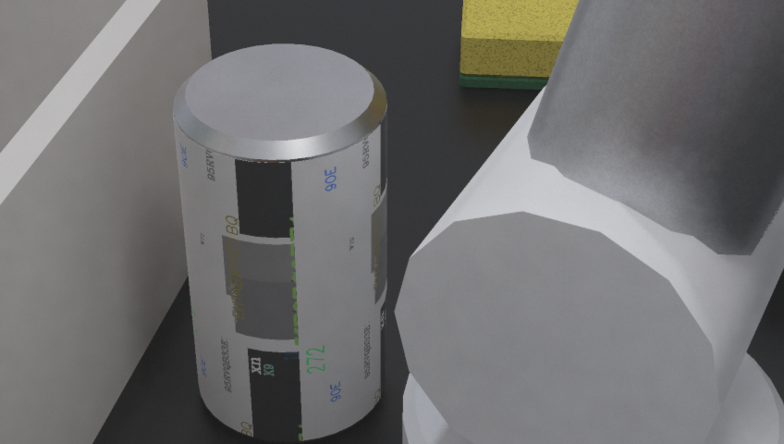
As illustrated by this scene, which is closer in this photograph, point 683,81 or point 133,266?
point 683,81

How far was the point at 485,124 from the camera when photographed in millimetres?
672

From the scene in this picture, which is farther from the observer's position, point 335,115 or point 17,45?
point 17,45

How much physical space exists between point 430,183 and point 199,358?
16.4 cm

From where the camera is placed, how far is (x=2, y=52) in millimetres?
579

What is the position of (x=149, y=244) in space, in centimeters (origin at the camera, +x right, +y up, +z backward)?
(-8.7, -0.8, -53.3)

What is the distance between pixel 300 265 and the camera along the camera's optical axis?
18.00 inches

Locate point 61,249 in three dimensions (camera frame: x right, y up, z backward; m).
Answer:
(-0.101, -0.008, -0.457)

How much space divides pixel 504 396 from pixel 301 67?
0.412ft

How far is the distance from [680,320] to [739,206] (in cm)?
3.3

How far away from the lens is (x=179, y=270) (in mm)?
570

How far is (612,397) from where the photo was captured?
0.400 meters

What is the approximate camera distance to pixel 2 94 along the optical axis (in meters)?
0.591

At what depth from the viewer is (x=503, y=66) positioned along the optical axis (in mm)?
689

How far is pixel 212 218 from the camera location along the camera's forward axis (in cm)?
45.4

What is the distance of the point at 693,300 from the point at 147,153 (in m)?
0.219

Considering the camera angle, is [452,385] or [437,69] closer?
[452,385]
